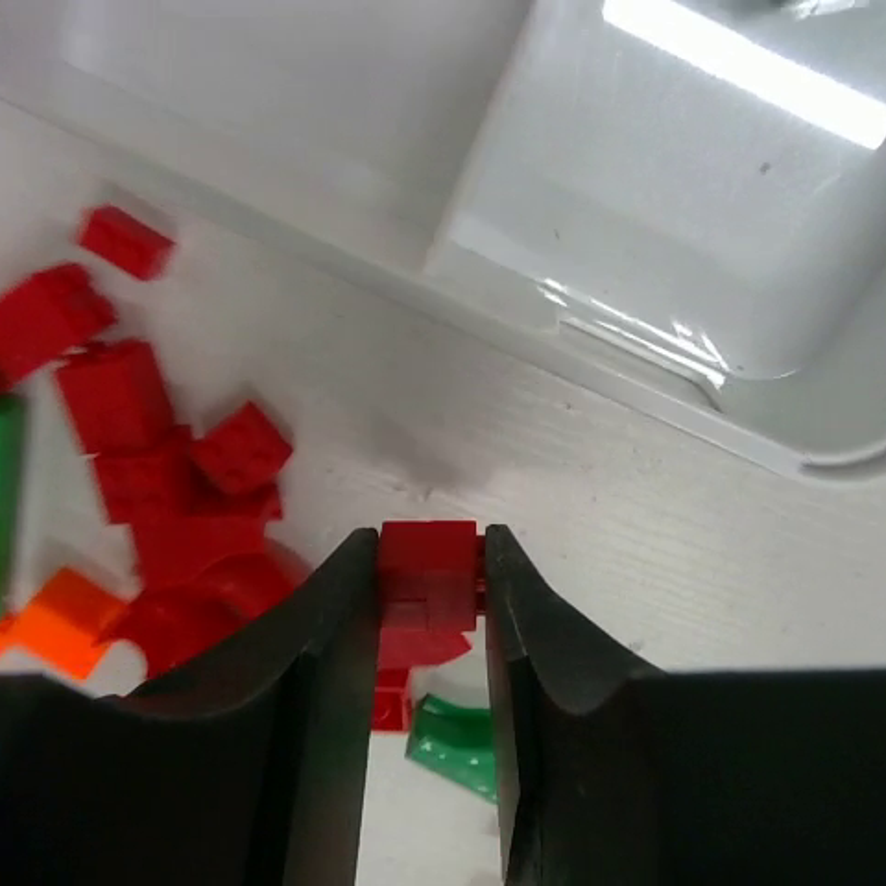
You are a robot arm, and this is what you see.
A tight bounding box around the red lego seen at (113,235) must grow to also include the green lego seen at (449,742). Which side edge has to be pushed outward, the left or right one?
right
Which way, left or right in the camera view, would the red lego seen at (113,235) need to slide to close the horizontal gap with the green lego seen at (449,742)?
right
